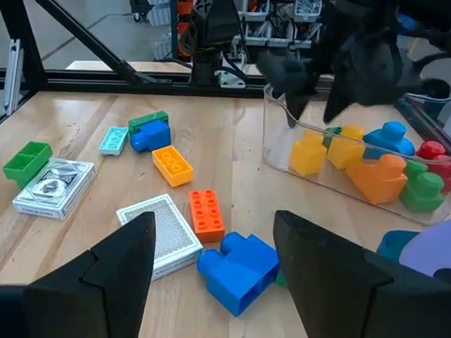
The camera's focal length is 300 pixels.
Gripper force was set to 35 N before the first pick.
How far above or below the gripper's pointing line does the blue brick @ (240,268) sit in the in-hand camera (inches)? Down 4.9 inches.
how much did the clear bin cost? Can't tell from a photo.
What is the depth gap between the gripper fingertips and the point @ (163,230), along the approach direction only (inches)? 7.4 inches.
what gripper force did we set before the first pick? It was set to 35 N.
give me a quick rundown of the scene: Toy building bricks in several colours are spread over a work surface, along with a couple of pale, flat boxy items. On the right, a clear bin holds chunky colourful pieces, with a dark gripper above it. Two black gripper fingers show at the bottom, and there's equipment and shelving in the background.
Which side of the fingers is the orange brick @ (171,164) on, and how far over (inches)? Left 1.2 inches.
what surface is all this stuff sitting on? A light wooden tabletop.
